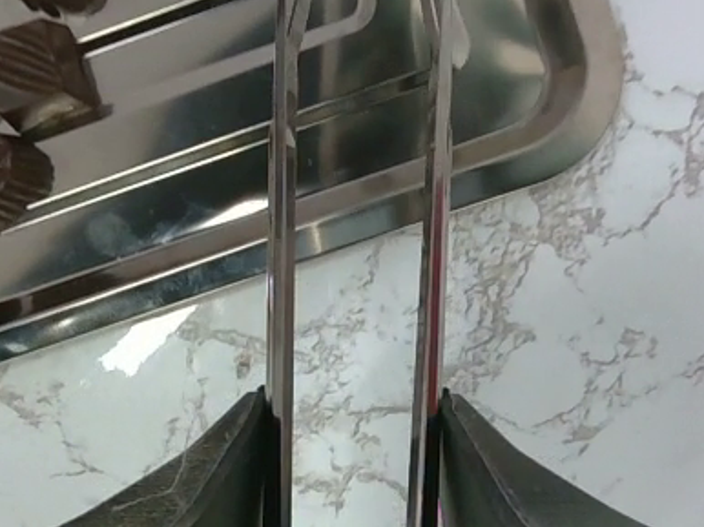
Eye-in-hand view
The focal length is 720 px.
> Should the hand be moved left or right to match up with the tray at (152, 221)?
The tray at (152, 221) is positioned to the gripper's left.
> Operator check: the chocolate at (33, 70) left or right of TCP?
Compared with the jaws, the chocolate at (33, 70) is off to the left.
